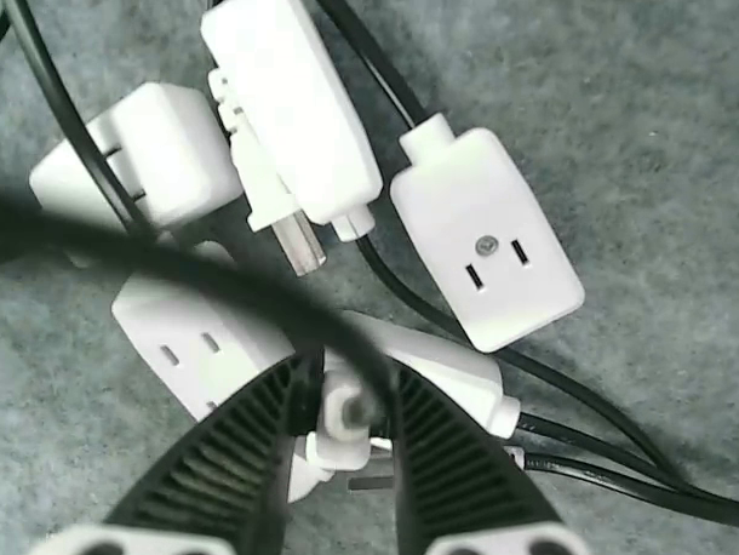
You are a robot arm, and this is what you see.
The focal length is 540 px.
**Question:** Work out how far the small white two-prong plug located at (345, 412) is from the camera's viewpoint. Measure in mm. No need to be exact.
**Answer:** 120

**Question:** what depth is the spot at pixel (590, 356) at
Measure in mm. No need to be exact.
**Answer:** 150

**Question:** Depth reading at the spot at pixel (418, 335) (mm)? No need to be exact.
**Answer:** 153

**Question:** Estimate the distance between the camera and the spot at pixel (265, 513). Measure in mm. No need to be exact.
**Answer:** 86

**Question:** Relative to the camera, is the spot at pixel (395, 549) nearer than the spot at pixel (278, 80)? Reply YES or NO.
**Answer:** NO.

**Question:** Estimate how far from the lens the spot at pixel (439, 86) is. Measure in mm. No need to be exact.
**Answer:** 134

**Question:** Roughly how far is the spot at pixel (731, 488) from the small white two-prong plug located at (345, 412) in the actual scene (mm)? No need to be exact.
**Answer:** 121

**Question:** I'd like to know the distance between the spot at pixel (265, 513) and the spot at pixel (278, 80). Measure in mm. No need to be exact.
**Answer:** 85

